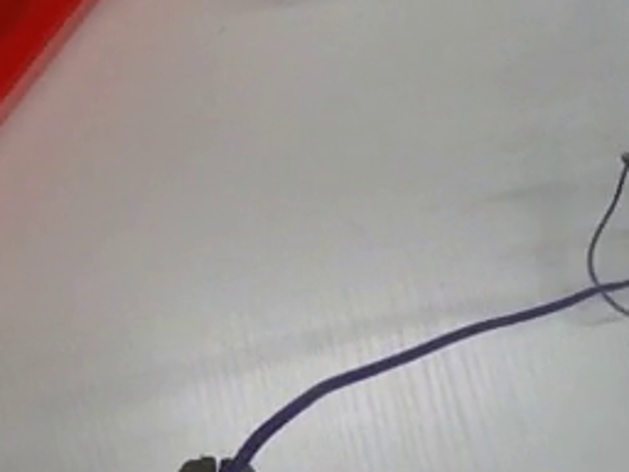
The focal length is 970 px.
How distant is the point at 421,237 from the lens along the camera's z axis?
42.9 cm

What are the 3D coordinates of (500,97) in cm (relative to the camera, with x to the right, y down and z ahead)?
(8.0, -6.0, 44.8)

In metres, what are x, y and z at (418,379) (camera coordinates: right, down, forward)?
(0.043, 0.062, 0.416)

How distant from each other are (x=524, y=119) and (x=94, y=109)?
0.190 m

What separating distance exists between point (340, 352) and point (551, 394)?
9.6 centimetres

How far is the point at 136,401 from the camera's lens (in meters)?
0.392

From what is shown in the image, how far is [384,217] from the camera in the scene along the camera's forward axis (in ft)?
1.402

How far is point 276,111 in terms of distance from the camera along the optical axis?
42.8 centimetres

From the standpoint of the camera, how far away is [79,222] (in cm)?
40.2

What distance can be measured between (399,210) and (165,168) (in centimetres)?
10.3

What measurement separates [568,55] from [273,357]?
0.192 metres

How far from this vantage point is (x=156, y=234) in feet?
1.336

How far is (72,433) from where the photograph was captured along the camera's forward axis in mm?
385

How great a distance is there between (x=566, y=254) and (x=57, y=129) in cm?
22.8

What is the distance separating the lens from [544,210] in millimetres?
441

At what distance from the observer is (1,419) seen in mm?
380

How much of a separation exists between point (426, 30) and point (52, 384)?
226mm

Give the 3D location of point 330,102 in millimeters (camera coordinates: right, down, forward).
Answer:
(4, -57, 433)
